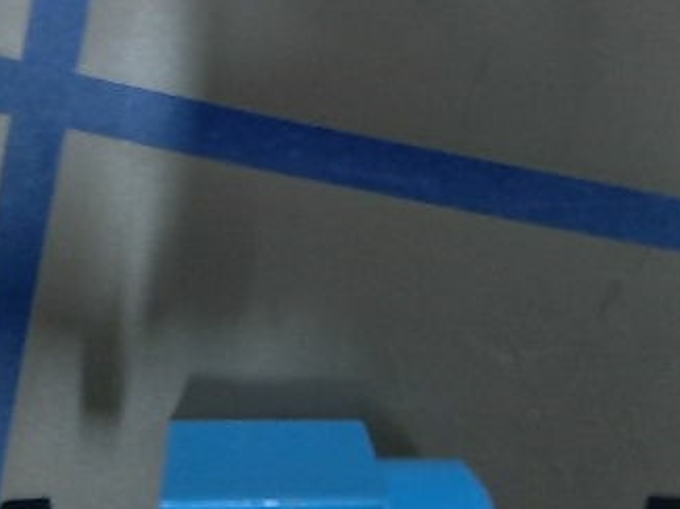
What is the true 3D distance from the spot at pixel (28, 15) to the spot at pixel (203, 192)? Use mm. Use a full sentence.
A string stretched from the spot at pixel (28, 15) to the spot at pixel (203, 192) would measure 45 millimeters.
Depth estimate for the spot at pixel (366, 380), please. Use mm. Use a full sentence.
The distance between the lens and the spot at pixel (366, 380) is 190 millimeters.
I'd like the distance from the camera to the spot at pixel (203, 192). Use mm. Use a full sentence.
From where the picture was taken, the spot at pixel (203, 192) is about 177 millimeters away.
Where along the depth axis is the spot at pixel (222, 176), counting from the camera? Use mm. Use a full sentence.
From the lens, the spot at pixel (222, 176) is about 177 millimeters away.
